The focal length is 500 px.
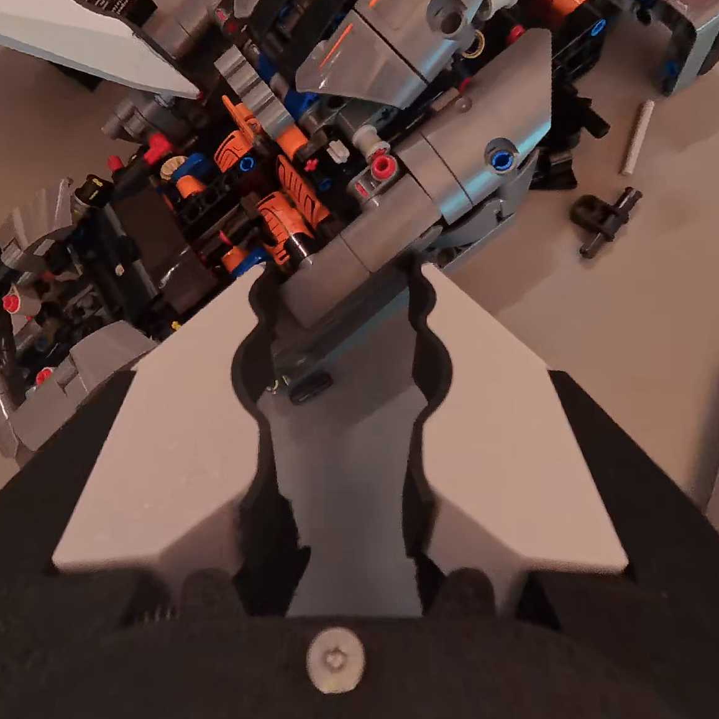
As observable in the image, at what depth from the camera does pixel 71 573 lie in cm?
6.2

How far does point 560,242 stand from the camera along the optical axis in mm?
158

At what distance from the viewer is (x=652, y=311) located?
15.0cm

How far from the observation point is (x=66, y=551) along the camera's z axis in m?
0.064

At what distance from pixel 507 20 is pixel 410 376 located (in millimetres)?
107

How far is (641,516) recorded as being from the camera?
7.2cm

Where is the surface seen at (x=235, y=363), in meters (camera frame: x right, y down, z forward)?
(-0.023, 0.000, 0.093)

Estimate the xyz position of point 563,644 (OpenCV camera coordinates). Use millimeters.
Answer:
(21, 28, 55)

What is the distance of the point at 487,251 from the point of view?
0.540 ft

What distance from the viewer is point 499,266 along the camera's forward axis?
163 millimetres

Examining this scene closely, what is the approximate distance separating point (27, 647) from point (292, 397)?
12.3cm

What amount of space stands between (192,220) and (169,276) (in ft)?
0.063

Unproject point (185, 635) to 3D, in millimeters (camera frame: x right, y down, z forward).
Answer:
(-18, 28, 53)

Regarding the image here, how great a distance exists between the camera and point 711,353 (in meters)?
0.145

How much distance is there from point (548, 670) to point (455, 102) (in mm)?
118

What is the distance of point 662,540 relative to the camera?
6.9 cm
